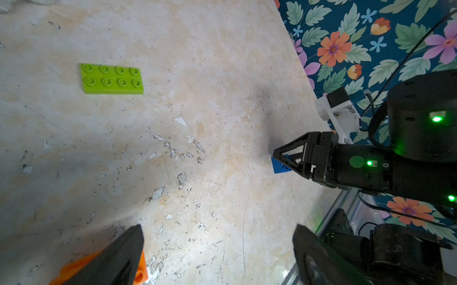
To point right at the green brick located at (105,79), the image-frame shift for the gripper is up.
The fingertips would draw even with the green brick located at (105,79) after a forward move of 14.3 cm.
The lateral move that lines the hand up with the green brick located at (105,79) is 13.8 cm left.
